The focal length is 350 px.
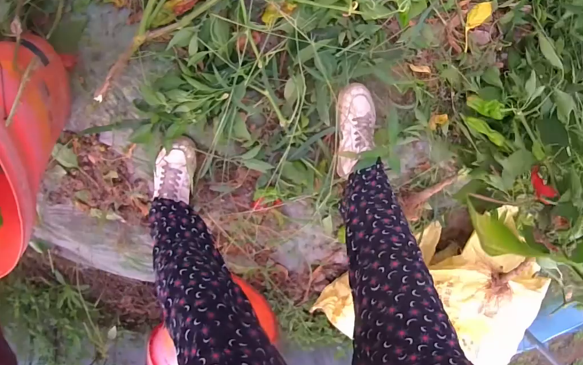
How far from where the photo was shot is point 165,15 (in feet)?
1.90

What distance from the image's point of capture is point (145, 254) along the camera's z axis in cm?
87.3

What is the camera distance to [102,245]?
811 millimetres

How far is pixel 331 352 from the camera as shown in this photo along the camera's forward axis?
1204 millimetres

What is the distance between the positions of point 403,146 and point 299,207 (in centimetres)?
30.1

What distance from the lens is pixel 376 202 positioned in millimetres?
659

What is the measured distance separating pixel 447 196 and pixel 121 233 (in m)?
0.91

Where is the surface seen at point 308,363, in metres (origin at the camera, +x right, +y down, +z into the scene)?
(0.025, 0.663, 1.193)

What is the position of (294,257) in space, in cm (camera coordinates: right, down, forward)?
(0.2, 21.3, 101.1)

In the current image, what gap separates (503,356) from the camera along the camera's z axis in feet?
3.51

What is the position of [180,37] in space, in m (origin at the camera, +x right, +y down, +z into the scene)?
(-0.213, -0.249, 0.577)

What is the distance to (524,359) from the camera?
3.50 metres

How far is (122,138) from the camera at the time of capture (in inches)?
27.38

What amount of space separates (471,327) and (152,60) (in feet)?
3.72

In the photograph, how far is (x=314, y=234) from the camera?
0.95 meters
